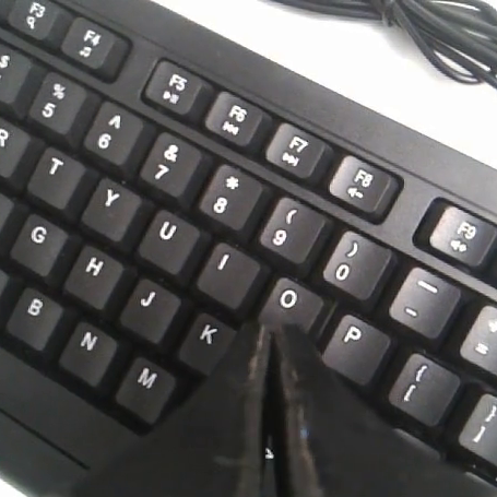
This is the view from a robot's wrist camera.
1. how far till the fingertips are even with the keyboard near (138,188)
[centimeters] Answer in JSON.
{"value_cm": 4.9}
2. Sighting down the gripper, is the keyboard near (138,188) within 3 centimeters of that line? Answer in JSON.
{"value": false}
